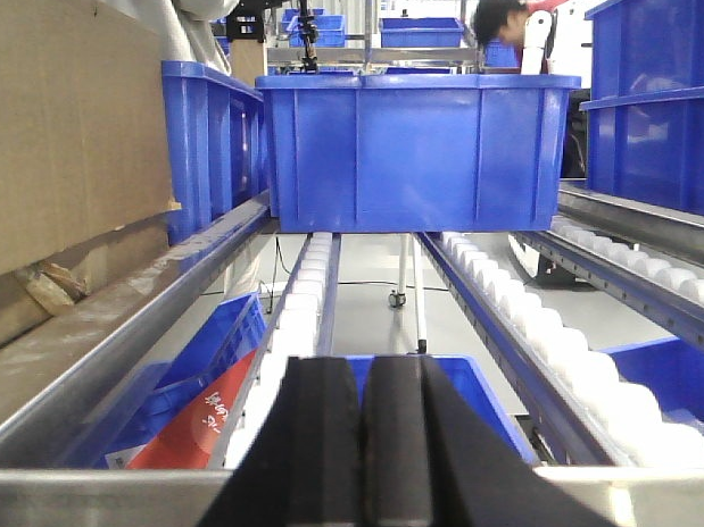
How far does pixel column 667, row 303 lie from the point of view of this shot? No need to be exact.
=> about 45 cm
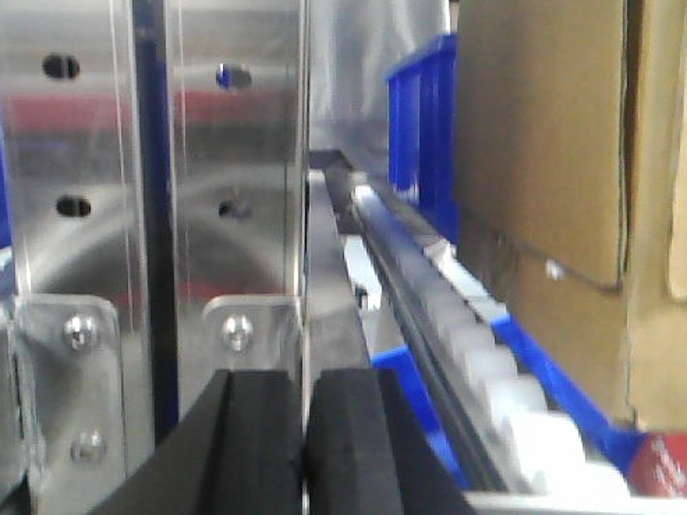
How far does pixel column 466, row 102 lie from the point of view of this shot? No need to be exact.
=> about 49 cm
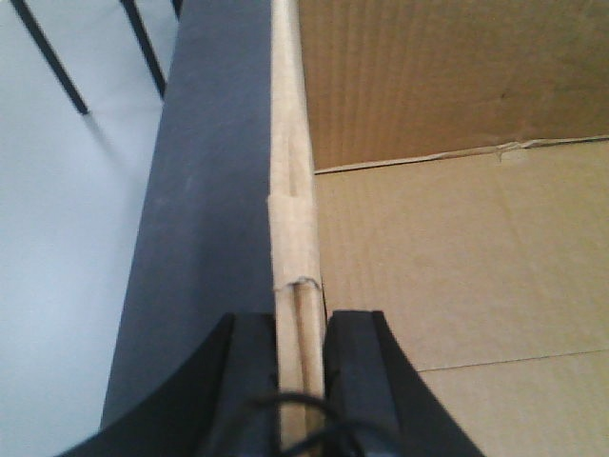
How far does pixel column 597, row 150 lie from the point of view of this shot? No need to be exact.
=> about 34 cm
